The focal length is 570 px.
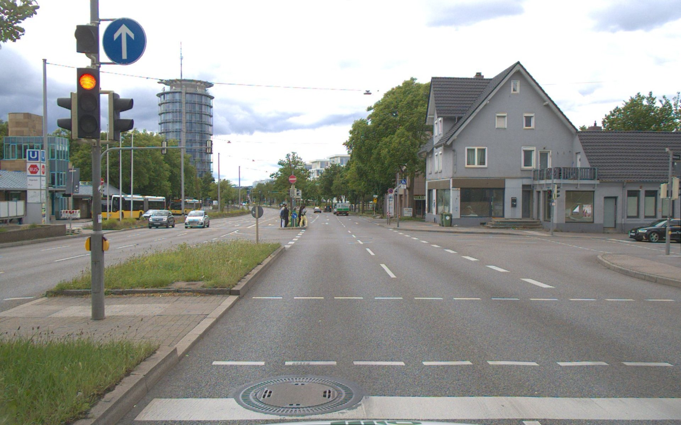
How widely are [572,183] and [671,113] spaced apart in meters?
26.3

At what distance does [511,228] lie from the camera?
136 ft

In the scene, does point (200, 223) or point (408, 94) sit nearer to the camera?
point (200, 223)

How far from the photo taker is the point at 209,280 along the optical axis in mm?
10533

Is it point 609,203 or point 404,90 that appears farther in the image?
point 404,90

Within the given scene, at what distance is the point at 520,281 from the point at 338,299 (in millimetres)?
4951

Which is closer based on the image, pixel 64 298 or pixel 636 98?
pixel 64 298

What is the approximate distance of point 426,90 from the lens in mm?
61247

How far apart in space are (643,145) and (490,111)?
11.4 metres

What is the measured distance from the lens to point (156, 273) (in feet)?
35.3

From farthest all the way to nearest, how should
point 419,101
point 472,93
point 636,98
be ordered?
point 419,101 > point 636,98 > point 472,93

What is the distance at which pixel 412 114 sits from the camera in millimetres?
60159

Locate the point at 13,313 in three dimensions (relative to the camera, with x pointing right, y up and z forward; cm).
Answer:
(-468, -141, 807)

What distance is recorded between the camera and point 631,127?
5193 cm

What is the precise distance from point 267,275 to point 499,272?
5762 mm

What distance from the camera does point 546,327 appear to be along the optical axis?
25.1 feet

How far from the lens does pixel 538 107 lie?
43981 millimetres

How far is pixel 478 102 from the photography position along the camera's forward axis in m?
45.0

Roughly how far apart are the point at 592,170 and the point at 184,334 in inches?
1513

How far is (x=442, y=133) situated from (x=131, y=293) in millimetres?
40385

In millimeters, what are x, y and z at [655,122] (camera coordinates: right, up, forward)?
(26921, 7225, 49885)

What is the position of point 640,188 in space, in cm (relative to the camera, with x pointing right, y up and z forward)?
(2064, 135, 4020)

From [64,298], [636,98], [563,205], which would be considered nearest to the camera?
[64,298]
